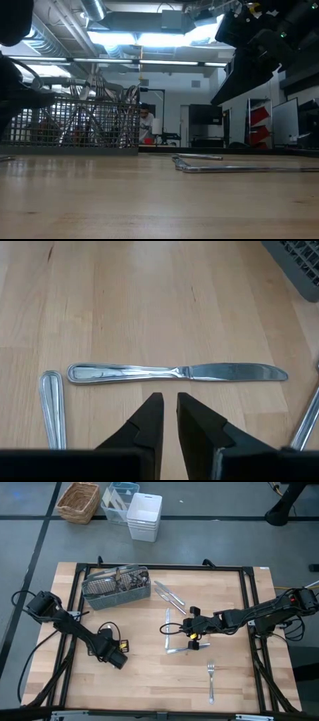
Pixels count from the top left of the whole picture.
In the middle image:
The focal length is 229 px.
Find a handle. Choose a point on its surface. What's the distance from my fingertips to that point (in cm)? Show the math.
Where the fingertips would meet: pixel (169, 405), depth ≈ 10.9 cm
Handle: pixel (51, 406), depth ≈ 19.3 cm
Ahead = object depth - fingertip depth = 19.3 - 10.9 = 8.4 cm
Right of the fingertips ≈ -9.3 cm
Down from the fingertips ≈ 1.5 cm
Distance = sqrt(ahead^2 + right^2 + down^2) = sqrt(8.4^2 + (-9.3)^2 + 1.5^2) = 12.6 cm
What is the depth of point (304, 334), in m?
0.257
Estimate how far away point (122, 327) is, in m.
0.236
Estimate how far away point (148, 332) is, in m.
0.236
